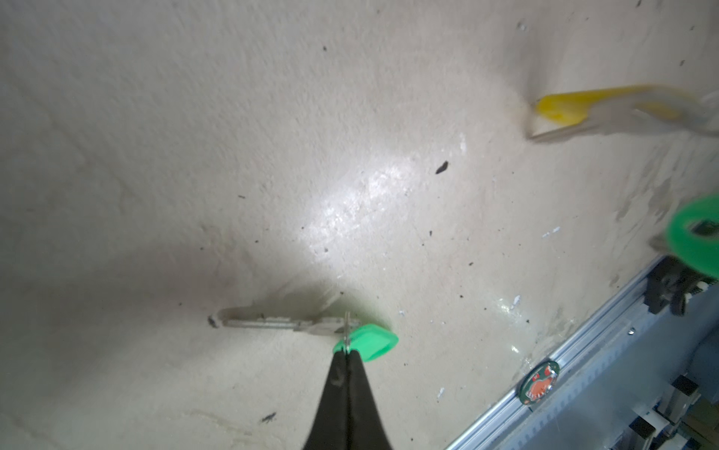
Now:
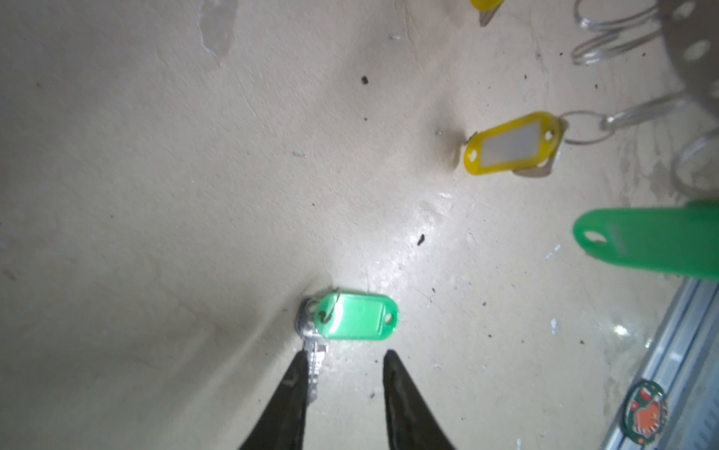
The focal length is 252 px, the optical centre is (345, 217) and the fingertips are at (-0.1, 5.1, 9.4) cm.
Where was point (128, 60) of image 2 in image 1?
out of view
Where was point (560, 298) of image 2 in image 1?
[533, 278]
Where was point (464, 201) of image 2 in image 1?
[505, 139]
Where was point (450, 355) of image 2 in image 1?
[418, 305]
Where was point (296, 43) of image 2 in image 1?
out of view
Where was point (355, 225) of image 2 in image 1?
[373, 113]
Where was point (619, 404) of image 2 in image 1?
[525, 374]
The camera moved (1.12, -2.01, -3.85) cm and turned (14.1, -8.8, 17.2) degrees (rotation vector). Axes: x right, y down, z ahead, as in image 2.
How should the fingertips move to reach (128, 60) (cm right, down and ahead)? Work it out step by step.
Same point in image 1: out of view, so can't triangulate
Depth by eye ~ 10.2 cm
Right of the camera ~ -8.8 cm
Down from the camera ~ -5.9 cm
Offset = (right, down, depth) - fingertips = (-8.8, -5.9, 10.2) - (-0.1, 5.1, 9.4) = (-8.7, -11.0, 0.8) cm
Would the fingertips close on that exact spot? no
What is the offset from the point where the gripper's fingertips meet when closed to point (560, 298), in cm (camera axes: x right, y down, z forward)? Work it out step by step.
Same point in image 1: (533, 278)
Lens distortion: small
Without the rotation = (533, 278) rotated by (-14.1, 8.8, -17.2) degrees = (642, 282)
Shift in x = 642 - 560 = 82 px
Pixels from centre = 642 - 345 = 297 px
Depth = (focal length * move right - pixels from centre * move ahead) / shift = (252 * 1.12 - 297 * (-3.85)) / 82 = (282.24 - (-1143.45)) / 82 = 1425.69 / 82 = 17.4 cm
Right of the camera ~ 14.9 cm
Down from the camera ~ 5.2 cm
Offset = (right, down, depth) - fingertips = (14.9, 5.2, 17.4) - (-0.1, 5.1, 9.4) = (15.0, 0.1, 8.0) cm
Would the fingertips close on that exact spot? no
